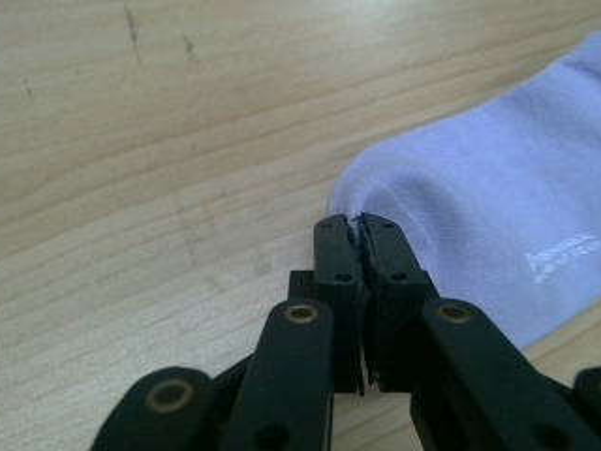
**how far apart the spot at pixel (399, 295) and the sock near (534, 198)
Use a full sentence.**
Measured point to point, the spot at pixel (399, 295) and the sock near (534, 198) are 9.7 cm apart.

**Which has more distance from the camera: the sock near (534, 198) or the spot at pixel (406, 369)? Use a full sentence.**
Of the spot at pixel (406, 369) and the sock near (534, 198), the camera is farther from the sock near (534, 198).

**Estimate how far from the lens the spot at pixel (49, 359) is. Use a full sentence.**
From the lens, the spot at pixel (49, 359) is about 12.4 cm away.

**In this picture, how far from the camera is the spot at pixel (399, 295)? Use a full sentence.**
The z-distance from the camera to the spot at pixel (399, 295) is 7.7 cm.

